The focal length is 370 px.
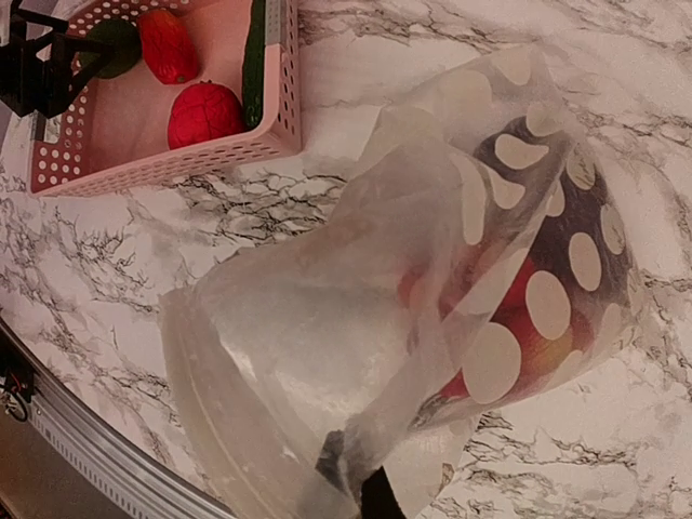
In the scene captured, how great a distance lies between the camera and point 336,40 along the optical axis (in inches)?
11.37

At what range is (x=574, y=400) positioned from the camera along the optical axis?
0.244m

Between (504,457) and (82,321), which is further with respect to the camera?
(82,321)

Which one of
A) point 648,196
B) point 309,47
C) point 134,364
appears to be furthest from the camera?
point 134,364

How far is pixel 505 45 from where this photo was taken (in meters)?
0.253

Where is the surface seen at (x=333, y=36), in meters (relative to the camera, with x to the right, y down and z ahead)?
(-0.003, -0.193, 0.290)

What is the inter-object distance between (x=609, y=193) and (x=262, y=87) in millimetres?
282

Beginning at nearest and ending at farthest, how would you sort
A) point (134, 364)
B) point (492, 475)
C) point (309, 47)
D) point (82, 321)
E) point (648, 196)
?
point (648, 196) < point (492, 475) < point (309, 47) < point (134, 364) < point (82, 321)

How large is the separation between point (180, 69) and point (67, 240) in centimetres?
25.6

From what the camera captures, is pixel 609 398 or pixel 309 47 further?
pixel 309 47

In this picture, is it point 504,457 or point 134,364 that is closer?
point 504,457

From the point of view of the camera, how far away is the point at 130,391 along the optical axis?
353mm

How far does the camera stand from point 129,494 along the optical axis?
365 millimetres

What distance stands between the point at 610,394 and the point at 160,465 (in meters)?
0.456

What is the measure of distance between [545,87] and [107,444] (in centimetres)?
60.2

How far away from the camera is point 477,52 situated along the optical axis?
259mm

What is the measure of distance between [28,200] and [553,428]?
680 mm

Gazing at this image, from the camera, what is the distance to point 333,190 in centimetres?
29.1

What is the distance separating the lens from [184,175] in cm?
32.7

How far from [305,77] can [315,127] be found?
0.161 feet

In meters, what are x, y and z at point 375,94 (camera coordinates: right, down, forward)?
(0.031, -0.131, 0.281)

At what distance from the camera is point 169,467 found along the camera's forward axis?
342mm

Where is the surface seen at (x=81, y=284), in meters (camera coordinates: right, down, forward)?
(-0.302, 0.034, 0.370)
